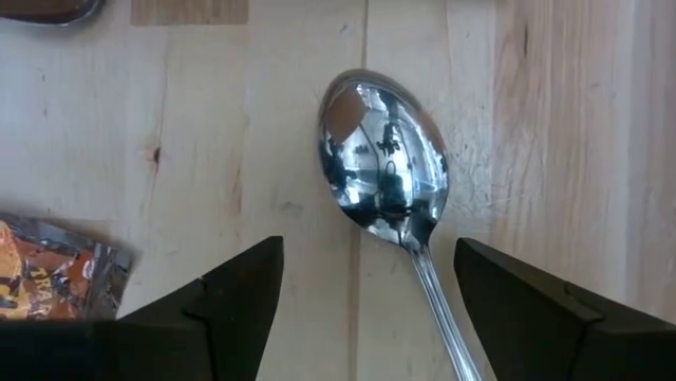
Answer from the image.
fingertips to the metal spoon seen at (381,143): Right: 0 cm, up: 3 cm, forward: 1 cm.
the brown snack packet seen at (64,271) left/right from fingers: Left: 12 cm.
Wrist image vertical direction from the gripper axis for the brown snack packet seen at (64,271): Down.
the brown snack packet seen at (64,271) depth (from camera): 13 cm.
